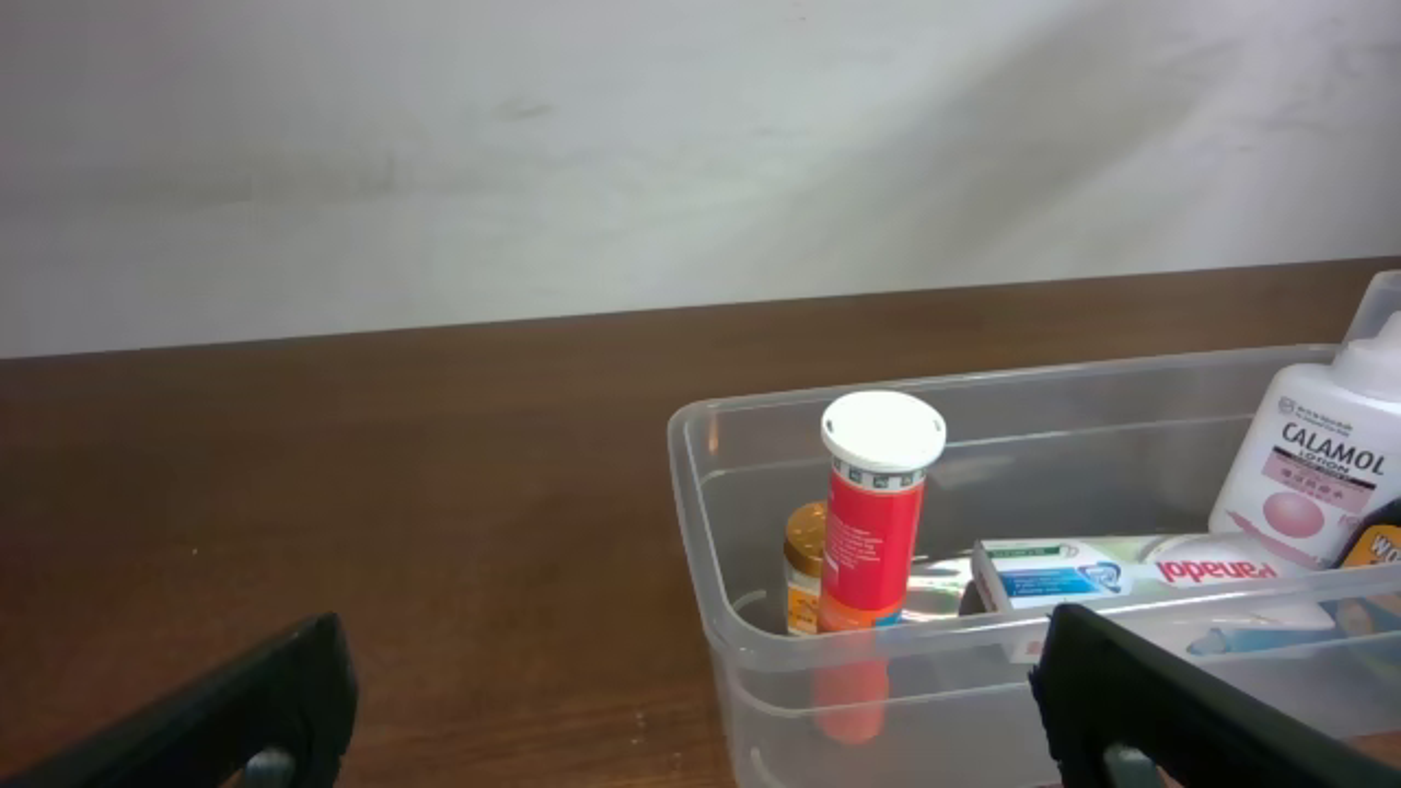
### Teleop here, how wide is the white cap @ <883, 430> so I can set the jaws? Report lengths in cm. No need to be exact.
3

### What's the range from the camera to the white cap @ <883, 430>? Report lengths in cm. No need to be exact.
20

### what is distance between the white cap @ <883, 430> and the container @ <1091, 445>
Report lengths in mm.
187

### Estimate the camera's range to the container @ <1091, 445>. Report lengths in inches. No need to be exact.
13

